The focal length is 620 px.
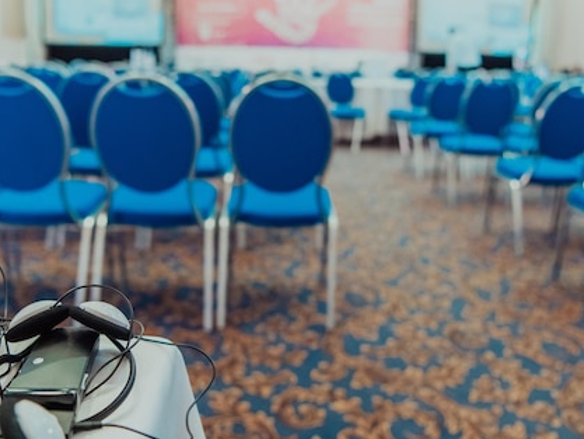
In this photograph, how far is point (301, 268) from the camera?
338cm

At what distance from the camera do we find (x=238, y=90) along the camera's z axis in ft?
18.8

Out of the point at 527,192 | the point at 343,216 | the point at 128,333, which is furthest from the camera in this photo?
the point at 527,192

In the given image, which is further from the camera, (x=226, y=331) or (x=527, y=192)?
(x=527, y=192)

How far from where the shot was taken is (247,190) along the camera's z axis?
2.81 m

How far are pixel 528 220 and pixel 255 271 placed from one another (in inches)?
90.7

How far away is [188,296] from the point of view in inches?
116

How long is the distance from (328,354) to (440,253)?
1533 millimetres

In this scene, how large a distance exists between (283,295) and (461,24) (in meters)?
11.6

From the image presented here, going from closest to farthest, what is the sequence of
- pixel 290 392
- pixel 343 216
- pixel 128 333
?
pixel 128 333 → pixel 290 392 → pixel 343 216

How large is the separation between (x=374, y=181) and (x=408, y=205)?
1004 mm

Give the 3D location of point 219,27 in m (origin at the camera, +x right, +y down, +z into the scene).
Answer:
(-1.51, -3.97, 12.70)

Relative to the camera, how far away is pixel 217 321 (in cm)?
261

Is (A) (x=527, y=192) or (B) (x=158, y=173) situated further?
(A) (x=527, y=192)

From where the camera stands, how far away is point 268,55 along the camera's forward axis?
509 inches

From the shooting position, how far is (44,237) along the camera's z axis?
380 centimetres

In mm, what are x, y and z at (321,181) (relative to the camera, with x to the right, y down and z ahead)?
(123, -159, 2595)

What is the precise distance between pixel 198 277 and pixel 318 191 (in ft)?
3.12

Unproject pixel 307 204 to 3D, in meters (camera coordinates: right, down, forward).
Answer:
(0.07, -0.07, 2.64)

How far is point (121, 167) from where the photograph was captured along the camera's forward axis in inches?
95.4

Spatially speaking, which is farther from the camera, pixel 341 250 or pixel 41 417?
pixel 341 250

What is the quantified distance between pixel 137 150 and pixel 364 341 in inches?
46.3

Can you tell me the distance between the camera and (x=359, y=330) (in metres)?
2.63
